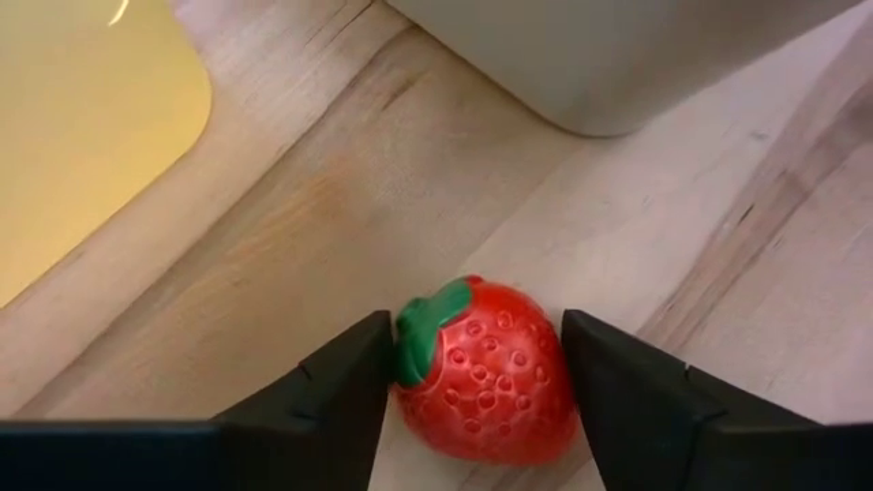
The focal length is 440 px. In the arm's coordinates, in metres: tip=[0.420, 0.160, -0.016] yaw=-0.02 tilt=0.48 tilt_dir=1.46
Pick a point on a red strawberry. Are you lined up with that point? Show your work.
Red strawberry: at (487, 389)
Spot straight below the gripper: (481, 326)
Error right in the picture ≈ -0.001 m
Error up in the picture ≈ -0.012 m
Picture right, in the arm's axes = (cos(yaw), sin(yaw)) = (cos(-0.02), sin(-0.02)) = (1.000, -0.020)
Picture up, in the arm's axes = (-sin(yaw), cos(yaw)) = (0.020, 1.000)
Move = error right × picture right + error up × picture up = -0.001 × (1.000, -0.020) + (-0.012) × (0.020, 1.000) = (-0.001, -0.012) m
New position = tip + move = (0.420, 0.160) + (-0.001, -0.012) = (0.419, 0.148) m
Distance to move = √((-0.001)² + (-0.012)²) = 0.012 m
Lined up (within 0.02 m)? 0.012 < 0.02, so yes
